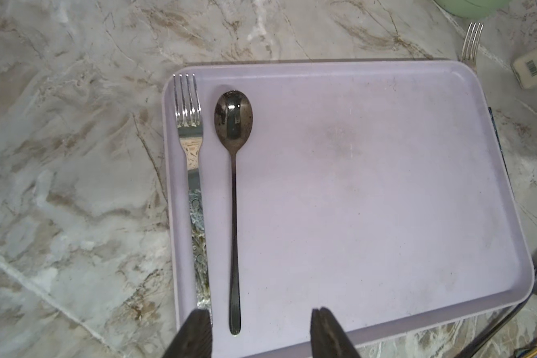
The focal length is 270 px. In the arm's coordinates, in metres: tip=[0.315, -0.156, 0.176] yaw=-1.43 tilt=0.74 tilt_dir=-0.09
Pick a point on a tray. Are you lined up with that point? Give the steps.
Tray: pixel (380, 230)
Where the gripper would land if lowered vertically: (229, 270)
Offset right in the image ≈ 0.154 m
Offset up in the image ≈ 0.033 m
Image right, in the arm's axes = (cos(yaw), sin(yaw)) = (cos(-1.43), sin(-1.43)) = (0.140, -0.990)
Image up, in the arm's axes = (-sin(yaw), cos(yaw)) = (0.990, 0.140)
Move = offset right × image right + offset up × image up = 0.154 × (0.140, -0.990) + 0.033 × (0.990, 0.140) = (0.054, -0.148) m
New position = tip + move = (0.315, -0.156) + (0.054, -0.148) = (0.369, -0.304) m
Distance to move = √(0.054² + (-0.148)²) = 0.158 m
Lined up (within 0.02 m)? 0.158 ≥ 0.02, so no
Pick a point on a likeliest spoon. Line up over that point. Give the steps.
Likeliest spoon: pixel (232, 107)
Where the gripper would land if lowered vertically: (229, 270)
Offset right in the image ≈ -0.003 m
Offset up in the image ≈ 0.139 m
Image right, in the arm's axes = (cos(yaw), sin(yaw)) = (cos(-1.43), sin(-1.43)) = (0.140, -0.990)
Image up, in the arm's axes = (-sin(yaw), cos(yaw)) = (0.990, 0.140)
Move = offset right × image right + offset up × image up = -0.003 × (0.140, -0.990) + 0.139 × (0.990, 0.140) = (0.137, 0.022) m
New position = tip + move = (0.315, -0.156) + (0.137, 0.022) = (0.452, -0.134) m
Distance to move = √(0.137² + 0.022²) = 0.139 m
Lined up before the move (within 0.02 m)? 0.139 ≥ 0.02, so no
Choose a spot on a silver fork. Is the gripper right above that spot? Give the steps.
Silver fork: pixel (469, 52)
Where the gripper would land if lowered vertically: (229, 270)
Offset right in the image ≈ 0.308 m
Offset up in the image ≈ 0.248 m
Image right, in the arm's axes = (cos(yaw), sin(yaw)) = (cos(-1.43), sin(-1.43)) = (0.140, -0.990)
Image up, in the arm's axes = (-sin(yaw), cos(yaw)) = (0.990, 0.140)
Move = offset right × image right + offset up × image up = 0.308 × (0.140, -0.990) + 0.248 × (0.990, 0.140) = (0.289, -0.270) m
New position = tip + move = (0.315, -0.156) + (0.289, -0.270) = (0.604, -0.426) m
Distance to move = √(0.289² + (-0.270)²) = 0.396 m
Lined up (within 0.02 m)? 0.396 ≥ 0.02, so no
